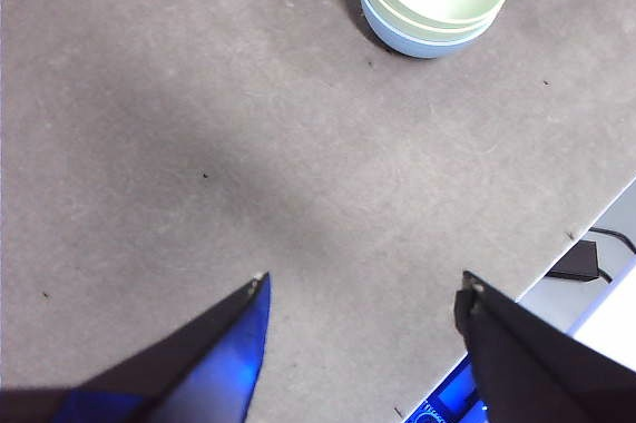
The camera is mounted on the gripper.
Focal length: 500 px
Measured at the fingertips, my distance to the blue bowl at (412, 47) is 38 centimetres.
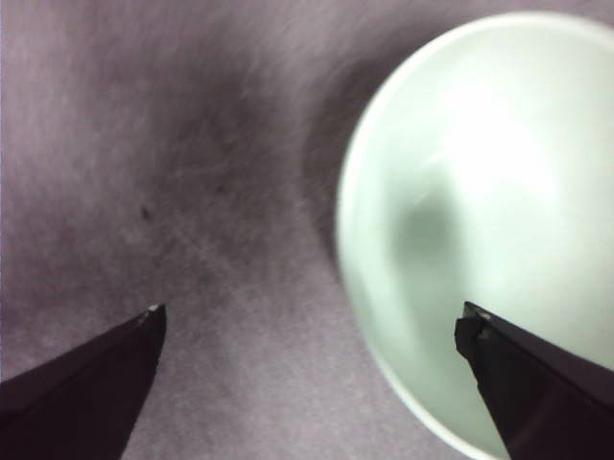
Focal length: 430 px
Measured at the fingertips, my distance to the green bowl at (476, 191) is 9 centimetres.
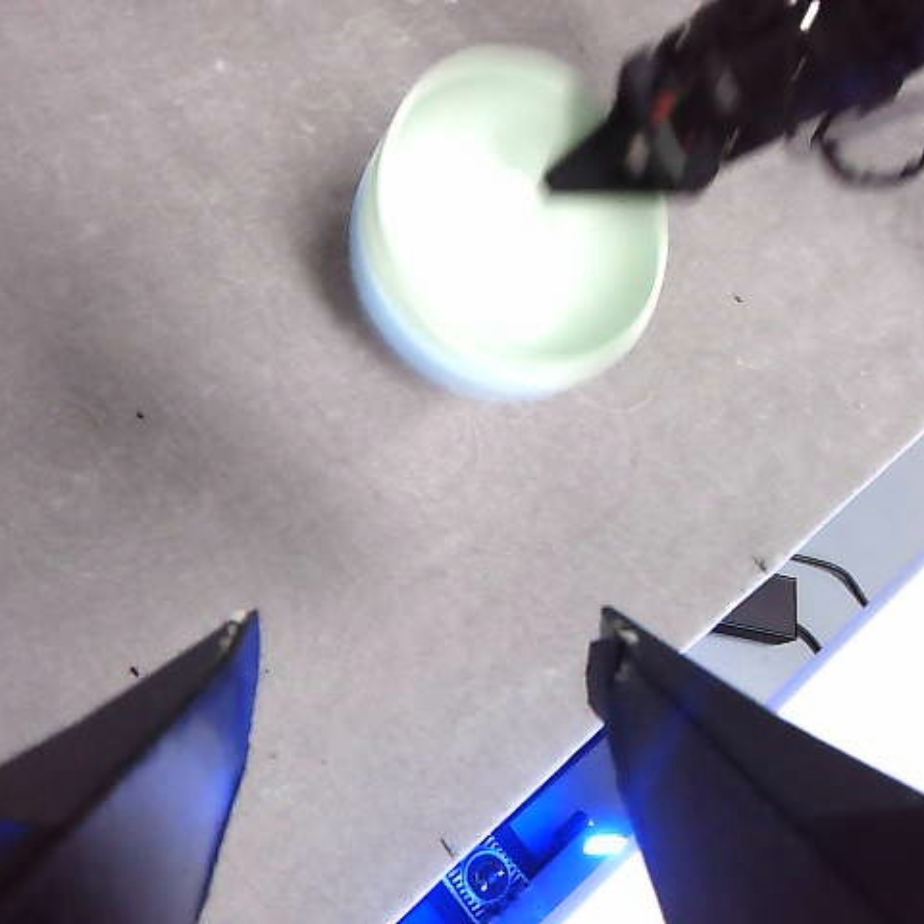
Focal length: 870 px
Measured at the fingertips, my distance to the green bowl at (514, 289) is 31 centimetres.
